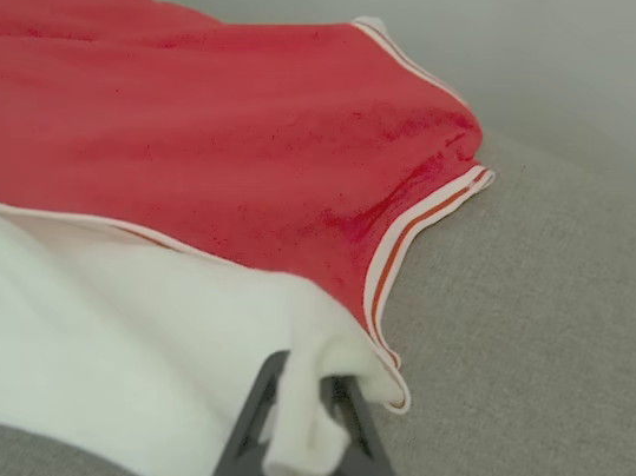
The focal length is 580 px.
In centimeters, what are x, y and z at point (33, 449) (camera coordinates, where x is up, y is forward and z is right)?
(-9.1, 24.2, -12.3)

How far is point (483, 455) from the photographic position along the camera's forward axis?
26.5cm

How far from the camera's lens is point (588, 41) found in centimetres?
54.7

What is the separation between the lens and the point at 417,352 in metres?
0.286

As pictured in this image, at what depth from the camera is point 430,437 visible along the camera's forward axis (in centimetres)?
26.5

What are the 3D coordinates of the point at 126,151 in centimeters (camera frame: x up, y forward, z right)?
(3.9, 26.8, -8.8)

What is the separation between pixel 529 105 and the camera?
2.085 feet

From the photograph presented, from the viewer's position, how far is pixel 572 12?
1.740 feet

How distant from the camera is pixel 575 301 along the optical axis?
1.039 ft

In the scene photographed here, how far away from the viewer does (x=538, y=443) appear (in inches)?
10.73

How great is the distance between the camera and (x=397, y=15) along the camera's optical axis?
2.015ft
